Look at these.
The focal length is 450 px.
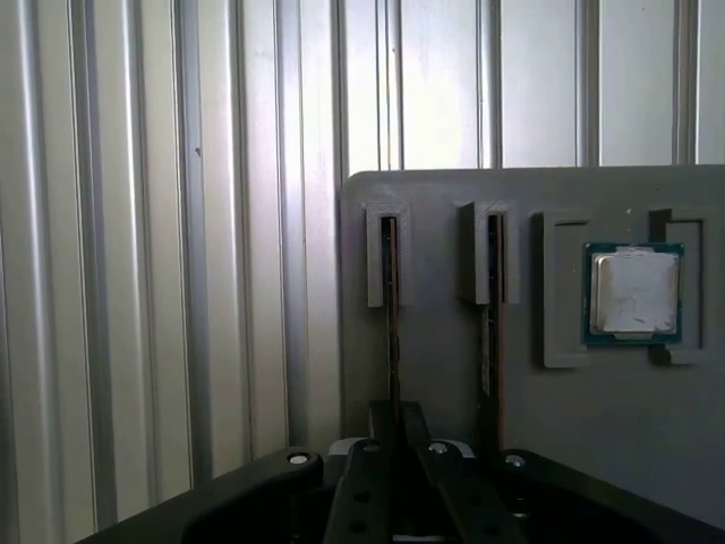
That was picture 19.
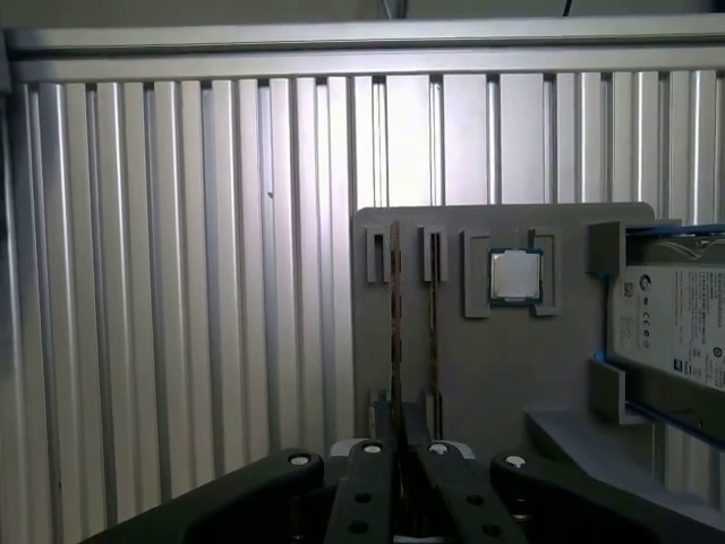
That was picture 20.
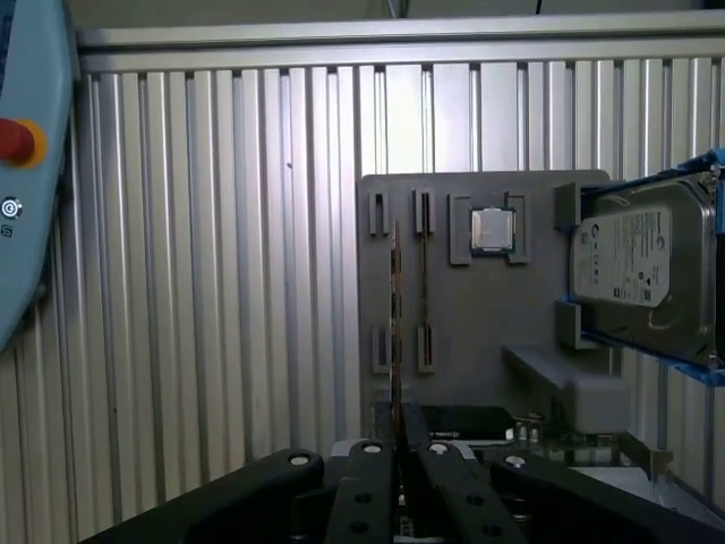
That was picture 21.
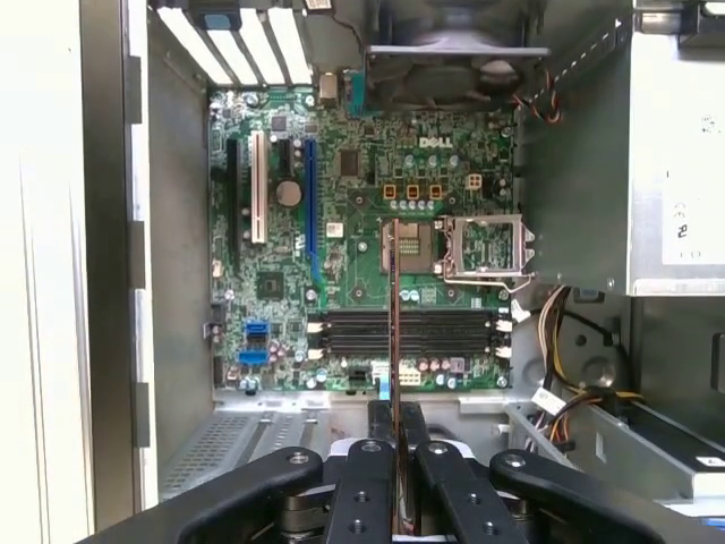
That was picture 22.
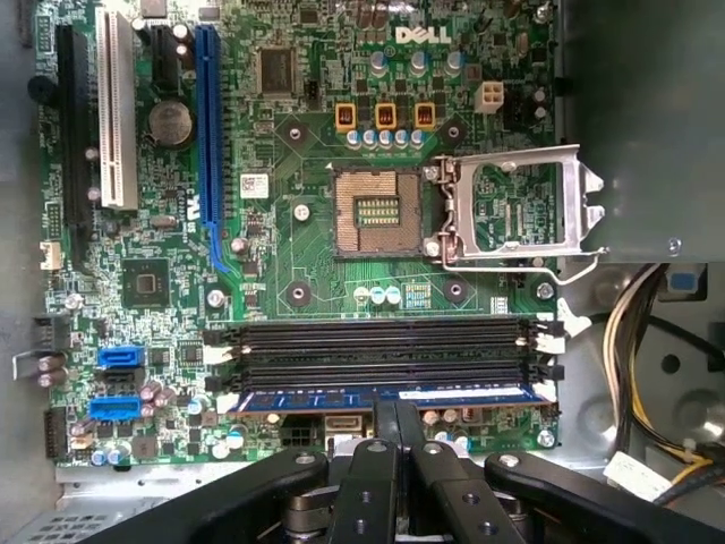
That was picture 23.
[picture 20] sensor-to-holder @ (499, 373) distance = 12.0 inches
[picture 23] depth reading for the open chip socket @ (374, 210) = 8.3 inches
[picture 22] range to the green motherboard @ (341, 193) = 14.2 inches
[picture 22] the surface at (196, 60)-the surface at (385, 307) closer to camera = the surface at (196, 60)
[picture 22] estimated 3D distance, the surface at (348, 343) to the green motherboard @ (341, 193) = 4.8 inches
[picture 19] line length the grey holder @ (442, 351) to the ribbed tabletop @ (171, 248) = 4.4 inches
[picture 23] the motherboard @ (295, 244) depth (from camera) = 8.3 inches
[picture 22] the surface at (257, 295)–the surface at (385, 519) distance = 11.6 inches
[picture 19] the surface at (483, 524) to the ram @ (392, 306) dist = 3.4 inches
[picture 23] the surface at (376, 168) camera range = 8.3 inches
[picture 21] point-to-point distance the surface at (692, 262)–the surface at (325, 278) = 9.8 inches
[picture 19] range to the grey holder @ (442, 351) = 6.7 inches
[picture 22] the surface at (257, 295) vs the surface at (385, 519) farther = the surface at (257, 295)
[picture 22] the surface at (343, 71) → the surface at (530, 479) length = 12.1 inches
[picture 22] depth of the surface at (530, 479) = 4.0 inches
